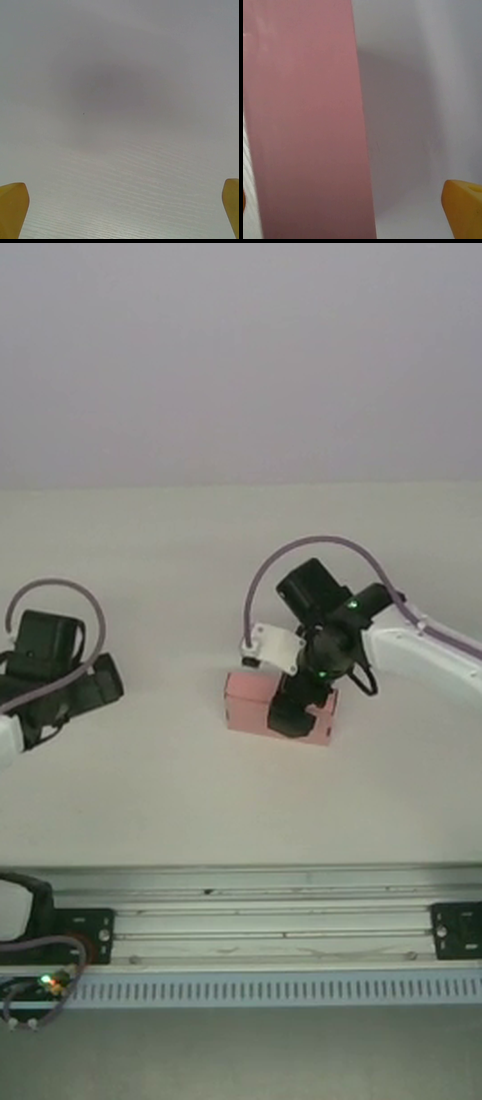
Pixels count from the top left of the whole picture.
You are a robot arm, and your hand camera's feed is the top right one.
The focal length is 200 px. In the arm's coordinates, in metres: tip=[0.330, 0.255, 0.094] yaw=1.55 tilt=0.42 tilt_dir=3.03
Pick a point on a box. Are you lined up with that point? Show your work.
Box: pixel (303, 119)
Where the gripper would land: (342, 190)
Error right in the picture ≈ -0.014 m
Error up in the picture ≈ 0.035 m
Picture right, in the arm's axes = (cos(yaw), sin(yaw)) = (cos(1.55), sin(1.55)) = (0.021, 1.000)
Picture up, in the arm's axes = (-sin(yaw), cos(yaw)) = (-1.000, 0.021)
Move = error right × picture right + error up × picture up = -0.014 × (0.021, 1.000) + 0.035 × (-1.000, 0.021) = (-0.035, -0.013) m
Target = tip + move = (0.330, 0.255) + (-0.035, -0.013) = (0.295, 0.242) m
Length of the move = √((-0.035)² + (-0.013)²) = 0.037 m
Lined up (within 0.02 m)? 0.037 ≥ 0.02, so no
